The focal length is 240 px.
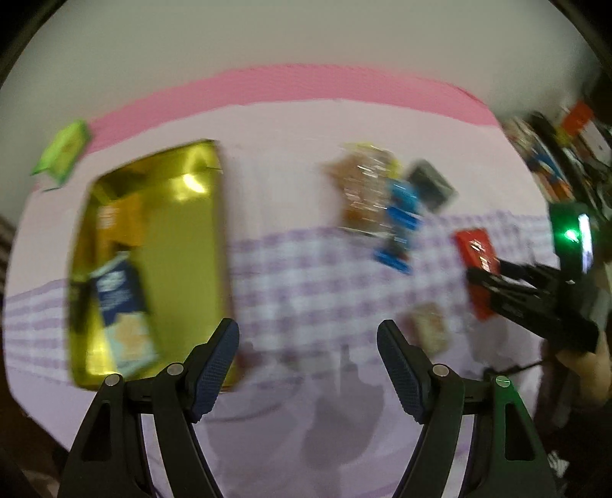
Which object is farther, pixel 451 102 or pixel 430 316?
pixel 451 102

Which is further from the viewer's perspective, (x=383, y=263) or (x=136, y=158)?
(x=136, y=158)

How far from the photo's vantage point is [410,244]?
9.19 inches

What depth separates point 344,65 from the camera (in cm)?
38.2

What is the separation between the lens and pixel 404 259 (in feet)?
0.742

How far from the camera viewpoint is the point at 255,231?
0.743 feet

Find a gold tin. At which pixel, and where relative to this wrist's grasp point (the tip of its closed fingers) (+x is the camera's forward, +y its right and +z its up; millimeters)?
[179, 229], offset (91, -134, 66)

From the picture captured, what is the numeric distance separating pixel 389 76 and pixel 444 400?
58.2 cm

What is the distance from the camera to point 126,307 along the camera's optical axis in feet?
0.553

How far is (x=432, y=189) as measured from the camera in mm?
238

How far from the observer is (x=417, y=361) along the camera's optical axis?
7.6 centimetres

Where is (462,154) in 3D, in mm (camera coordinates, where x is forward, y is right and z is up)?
(316, 272, 184)

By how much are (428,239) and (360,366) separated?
15.6cm

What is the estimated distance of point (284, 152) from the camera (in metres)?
0.271

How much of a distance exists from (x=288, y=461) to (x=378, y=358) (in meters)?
0.124

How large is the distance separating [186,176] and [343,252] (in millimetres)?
205

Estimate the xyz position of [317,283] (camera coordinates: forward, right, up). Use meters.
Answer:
(0.210, 0.009, -0.022)

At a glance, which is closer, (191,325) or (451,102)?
(191,325)
